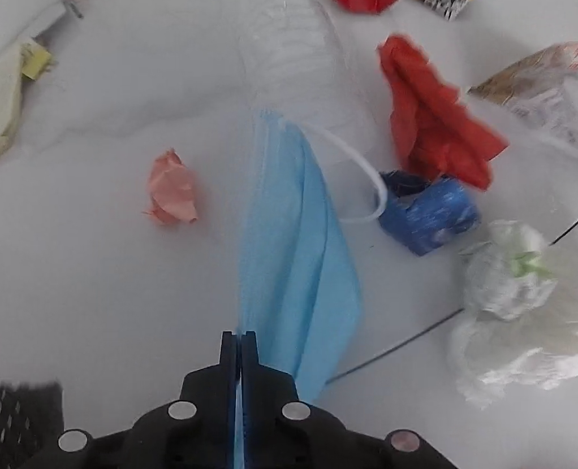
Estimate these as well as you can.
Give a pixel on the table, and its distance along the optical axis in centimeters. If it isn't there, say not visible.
(68, 279), 22.1 centimeters
